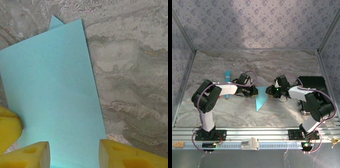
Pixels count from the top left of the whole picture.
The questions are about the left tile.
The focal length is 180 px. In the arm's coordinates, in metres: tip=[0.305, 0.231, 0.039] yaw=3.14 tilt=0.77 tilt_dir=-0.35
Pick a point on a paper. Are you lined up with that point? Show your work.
Paper: pixel (54, 94)
Where the gripper would land, going straight down: (99, 132)
Error right in the image: about -0.038 m
Error up in the image: about 0.018 m
Image right, in the arm's axes = (cos(yaw), sin(yaw)) = (cos(3.14), sin(3.14)) = (-1.000, 0.002)
Image up, in the arm's axes = (-sin(yaw), cos(yaw)) = (-0.002, -1.000)
Move = error right * image right + error up * image up = -0.038 * (-1.000, 0.002) + 0.018 * (-0.002, -1.000) = (0.038, -0.018) m
Goal = tip + move = (0.305, 0.231) + (0.038, -0.018) = (0.343, 0.213) m
Distance to move = sqrt(0.038^2 + (-0.018)^2) = 0.042 m
Lined up (within 0.02 m)? 0.042 >= 0.02, so no
